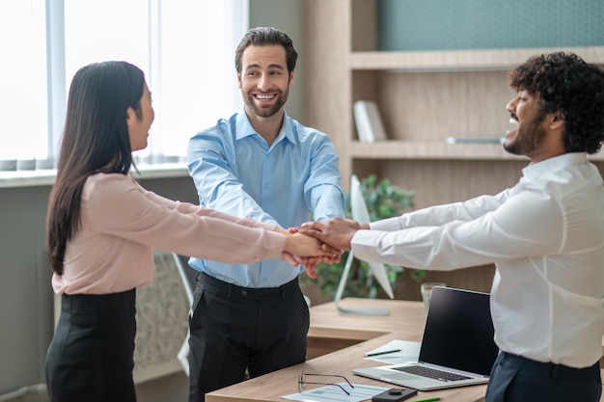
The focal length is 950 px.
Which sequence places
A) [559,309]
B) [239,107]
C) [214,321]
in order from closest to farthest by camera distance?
[559,309]
[214,321]
[239,107]

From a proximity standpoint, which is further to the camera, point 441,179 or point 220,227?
point 441,179

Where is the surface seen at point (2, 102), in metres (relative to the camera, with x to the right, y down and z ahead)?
(-1.13, -0.37, 3.58)

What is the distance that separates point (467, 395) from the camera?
8.37 feet

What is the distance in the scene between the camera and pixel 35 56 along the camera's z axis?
145 inches

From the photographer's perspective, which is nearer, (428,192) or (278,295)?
(278,295)

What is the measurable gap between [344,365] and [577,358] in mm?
920

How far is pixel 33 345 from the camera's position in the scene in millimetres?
3775

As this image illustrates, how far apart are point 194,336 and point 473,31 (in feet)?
9.52

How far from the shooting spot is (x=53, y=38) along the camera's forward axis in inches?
148

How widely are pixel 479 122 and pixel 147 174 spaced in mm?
1957

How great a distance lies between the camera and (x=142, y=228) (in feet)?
7.19

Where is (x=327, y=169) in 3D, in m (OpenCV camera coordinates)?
(0.08, -0.10, 3.04)

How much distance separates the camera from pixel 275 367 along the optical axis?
2889mm

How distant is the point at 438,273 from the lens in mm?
5273

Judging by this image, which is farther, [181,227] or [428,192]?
[428,192]

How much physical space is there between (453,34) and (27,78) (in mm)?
2480

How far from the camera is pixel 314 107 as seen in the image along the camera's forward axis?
5.41 meters

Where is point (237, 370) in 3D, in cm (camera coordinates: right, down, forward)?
(-19, 51, 288)

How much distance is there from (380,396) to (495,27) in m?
3.16

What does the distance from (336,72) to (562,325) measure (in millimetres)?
3451

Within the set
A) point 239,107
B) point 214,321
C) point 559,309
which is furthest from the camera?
point 239,107

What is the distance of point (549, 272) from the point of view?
2.07m
